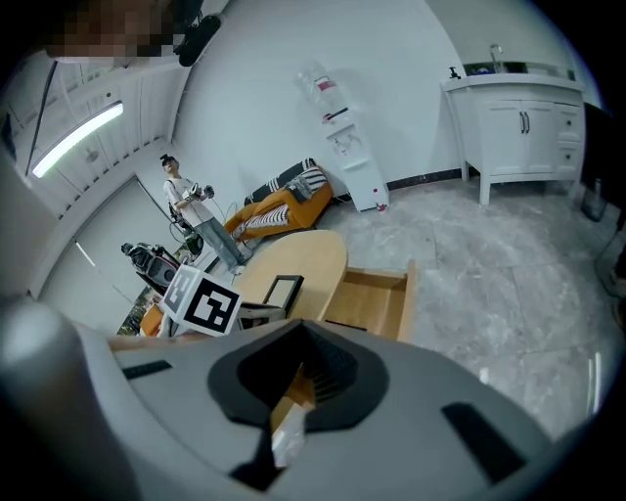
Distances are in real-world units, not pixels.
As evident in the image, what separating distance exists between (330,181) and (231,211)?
2221 mm

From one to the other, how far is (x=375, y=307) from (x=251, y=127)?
2069 mm

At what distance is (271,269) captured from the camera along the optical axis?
52.9 centimetres

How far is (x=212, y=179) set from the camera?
2.343m

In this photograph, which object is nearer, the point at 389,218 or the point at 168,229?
the point at 389,218

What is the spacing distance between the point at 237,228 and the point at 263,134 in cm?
135.8

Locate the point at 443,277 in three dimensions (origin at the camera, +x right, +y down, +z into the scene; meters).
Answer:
(0.647, 0.122, 0.549)

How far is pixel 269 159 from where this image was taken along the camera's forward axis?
163.1cm

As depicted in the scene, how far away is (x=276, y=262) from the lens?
1.802 feet

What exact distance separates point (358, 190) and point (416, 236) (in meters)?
0.613

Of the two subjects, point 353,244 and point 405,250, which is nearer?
point 405,250

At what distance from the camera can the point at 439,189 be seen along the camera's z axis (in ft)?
3.080

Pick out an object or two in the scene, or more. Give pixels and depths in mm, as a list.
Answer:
- open drawer (378, 294): 372 mm

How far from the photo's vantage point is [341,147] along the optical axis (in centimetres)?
98.7

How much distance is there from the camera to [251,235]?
191.6 centimetres

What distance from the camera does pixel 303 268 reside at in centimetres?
43.7

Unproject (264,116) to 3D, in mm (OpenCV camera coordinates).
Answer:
(-450, -1449, 1241)
